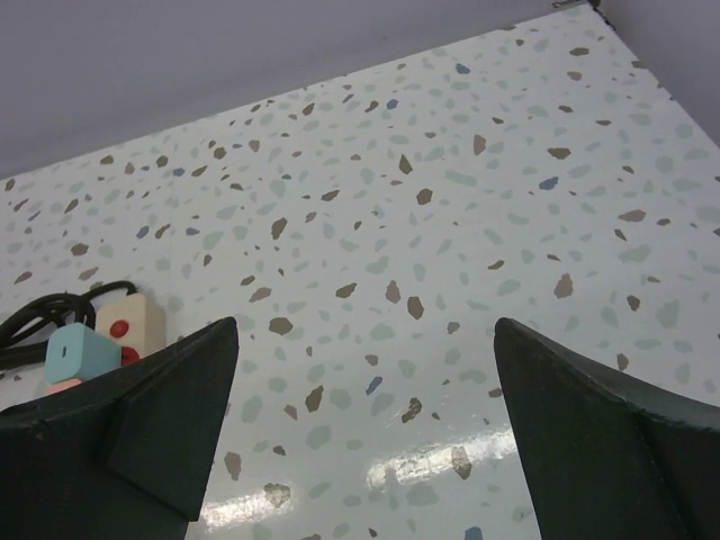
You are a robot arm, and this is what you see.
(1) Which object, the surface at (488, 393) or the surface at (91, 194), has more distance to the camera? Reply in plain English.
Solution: the surface at (91, 194)
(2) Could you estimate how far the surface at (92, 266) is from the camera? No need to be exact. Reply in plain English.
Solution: I'd say 44 centimetres.
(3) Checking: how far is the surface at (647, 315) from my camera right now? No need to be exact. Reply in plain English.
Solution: Close to 32 centimetres.
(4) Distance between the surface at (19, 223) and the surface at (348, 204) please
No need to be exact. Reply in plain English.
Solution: I get 38 centimetres.
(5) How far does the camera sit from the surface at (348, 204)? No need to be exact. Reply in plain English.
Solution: 42 centimetres or so.
